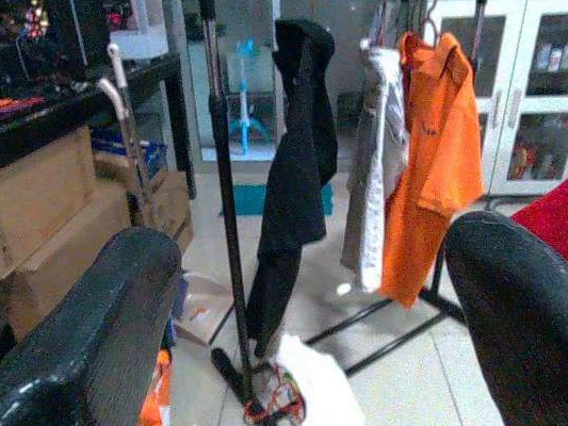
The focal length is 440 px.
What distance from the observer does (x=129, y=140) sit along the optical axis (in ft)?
3.517

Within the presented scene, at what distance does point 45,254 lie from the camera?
931 mm

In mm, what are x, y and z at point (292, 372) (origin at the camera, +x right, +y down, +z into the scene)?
(20, 385, 1037)

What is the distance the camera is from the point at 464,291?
0.094 metres

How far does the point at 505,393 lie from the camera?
85 millimetres

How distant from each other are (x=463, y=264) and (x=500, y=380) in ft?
0.078

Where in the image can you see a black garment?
[295,173]

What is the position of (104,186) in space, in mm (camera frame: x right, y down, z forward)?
(-502, -72, 1208)

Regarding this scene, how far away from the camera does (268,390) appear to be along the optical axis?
1.025 meters

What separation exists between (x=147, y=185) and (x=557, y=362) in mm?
1145

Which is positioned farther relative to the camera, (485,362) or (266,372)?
(266,372)

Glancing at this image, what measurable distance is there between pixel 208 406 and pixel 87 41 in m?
0.952

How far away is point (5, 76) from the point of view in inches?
41.30

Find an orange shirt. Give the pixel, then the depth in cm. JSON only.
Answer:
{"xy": [434, 162], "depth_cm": 83.6}

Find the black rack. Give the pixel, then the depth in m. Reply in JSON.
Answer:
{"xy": [223, 173], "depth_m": 0.750}

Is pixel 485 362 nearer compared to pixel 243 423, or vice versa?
pixel 485 362

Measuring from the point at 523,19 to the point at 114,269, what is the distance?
72.18 inches

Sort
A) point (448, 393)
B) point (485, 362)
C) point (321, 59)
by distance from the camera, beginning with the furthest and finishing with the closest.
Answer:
1. point (448, 393)
2. point (321, 59)
3. point (485, 362)

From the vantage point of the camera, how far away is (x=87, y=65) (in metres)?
1.106

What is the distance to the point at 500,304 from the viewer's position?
8.0 cm
